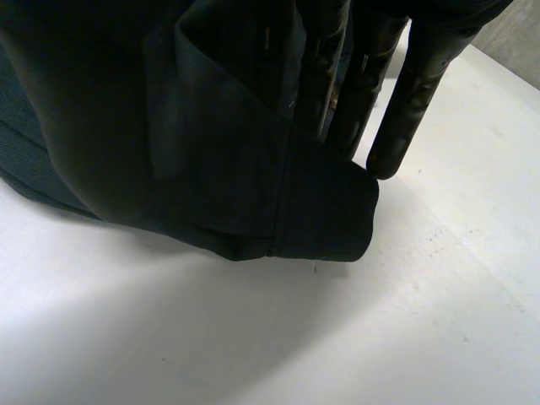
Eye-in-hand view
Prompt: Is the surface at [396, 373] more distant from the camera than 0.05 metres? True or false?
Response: true

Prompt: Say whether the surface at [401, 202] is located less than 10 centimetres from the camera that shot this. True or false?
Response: false

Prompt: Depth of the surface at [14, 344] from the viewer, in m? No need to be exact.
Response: 0.09 metres

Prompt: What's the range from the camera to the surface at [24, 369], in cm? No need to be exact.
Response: 9 centimetres

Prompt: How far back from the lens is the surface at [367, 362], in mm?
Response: 119 millimetres

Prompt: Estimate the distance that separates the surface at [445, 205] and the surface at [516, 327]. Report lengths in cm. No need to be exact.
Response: 8 centimetres

